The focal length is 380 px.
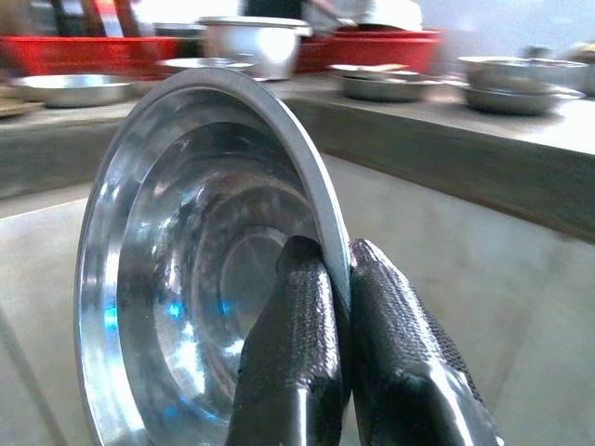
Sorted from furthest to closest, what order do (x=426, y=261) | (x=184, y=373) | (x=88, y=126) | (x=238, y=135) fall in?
(x=426, y=261)
(x=88, y=126)
(x=184, y=373)
(x=238, y=135)

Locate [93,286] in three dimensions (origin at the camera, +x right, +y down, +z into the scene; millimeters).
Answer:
(-92, 31, 169)

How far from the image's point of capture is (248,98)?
3.86 inches

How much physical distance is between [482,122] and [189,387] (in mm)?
488

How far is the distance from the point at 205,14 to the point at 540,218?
0.979 meters

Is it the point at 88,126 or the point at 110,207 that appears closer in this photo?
the point at 110,207

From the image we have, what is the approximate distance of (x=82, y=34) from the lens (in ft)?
2.504

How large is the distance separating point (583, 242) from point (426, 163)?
0.200 metres

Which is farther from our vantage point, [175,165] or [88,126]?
[88,126]

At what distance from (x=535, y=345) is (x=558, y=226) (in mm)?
181

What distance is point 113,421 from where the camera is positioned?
15.2cm

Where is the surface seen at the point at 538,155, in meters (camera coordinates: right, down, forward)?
(0.262, -0.068, 0.404)

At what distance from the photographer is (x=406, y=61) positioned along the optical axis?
0.853m

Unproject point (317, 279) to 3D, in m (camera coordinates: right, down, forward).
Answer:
(0.004, 0.012, 0.072)

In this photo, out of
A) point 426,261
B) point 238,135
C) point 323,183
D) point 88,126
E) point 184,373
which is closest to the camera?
point 323,183

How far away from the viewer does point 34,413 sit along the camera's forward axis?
551mm

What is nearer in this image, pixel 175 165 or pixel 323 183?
pixel 323 183

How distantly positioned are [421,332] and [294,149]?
47 millimetres

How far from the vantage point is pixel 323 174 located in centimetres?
8.3

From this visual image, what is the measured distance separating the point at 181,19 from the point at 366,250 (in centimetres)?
111.7

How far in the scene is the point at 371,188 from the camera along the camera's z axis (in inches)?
25.24

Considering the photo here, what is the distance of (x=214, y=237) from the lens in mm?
165

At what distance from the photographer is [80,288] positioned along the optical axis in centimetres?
16.6
